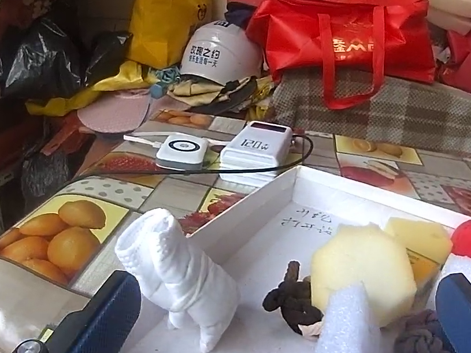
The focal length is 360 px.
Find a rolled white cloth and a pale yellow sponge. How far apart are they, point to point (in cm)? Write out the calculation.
Rolled white cloth: at (183, 276), depth ≈ 16.0 cm
Pale yellow sponge: at (365, 270), depth ≈ 19.8 cm
Difference in the image plane ≈ 9.4 cm
Depth difference = 19.8 - 16.0 = 3.8 cm
Straight-line distance = √(difference in the image plane² + depth difference²) = √(9.4² + 3.8²) = 10.1 cm
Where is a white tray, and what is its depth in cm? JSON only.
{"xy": [247, 207], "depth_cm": 29.0}
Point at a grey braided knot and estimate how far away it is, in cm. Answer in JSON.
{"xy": [426, 345], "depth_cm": 17.0}
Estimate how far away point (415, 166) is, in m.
0.570
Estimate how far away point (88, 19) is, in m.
0.960
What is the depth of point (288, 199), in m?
0.368
